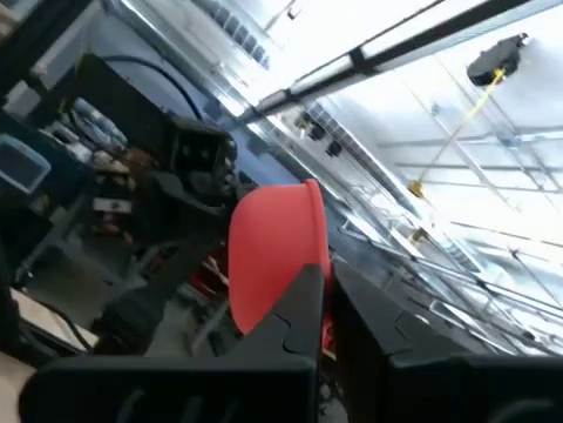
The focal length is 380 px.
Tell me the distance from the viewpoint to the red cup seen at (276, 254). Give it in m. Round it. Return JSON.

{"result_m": 0.11}

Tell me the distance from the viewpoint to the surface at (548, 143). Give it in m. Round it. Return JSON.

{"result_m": 2.91}

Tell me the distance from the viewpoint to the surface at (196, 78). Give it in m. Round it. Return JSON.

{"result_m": 4.77}

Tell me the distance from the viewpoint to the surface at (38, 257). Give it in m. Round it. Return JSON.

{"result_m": 2.45}

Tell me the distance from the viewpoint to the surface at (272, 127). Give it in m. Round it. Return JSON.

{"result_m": 4.88}

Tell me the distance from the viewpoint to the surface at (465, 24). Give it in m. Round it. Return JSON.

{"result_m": 1.38}

